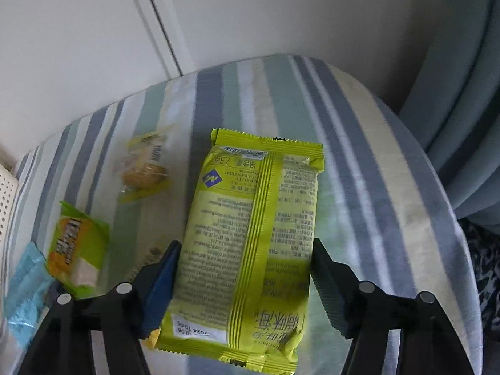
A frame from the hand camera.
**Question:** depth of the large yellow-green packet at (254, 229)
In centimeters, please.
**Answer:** Approximately 10.8 centimeters

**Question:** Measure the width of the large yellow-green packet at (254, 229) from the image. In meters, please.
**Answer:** Approximately 0.064 meters

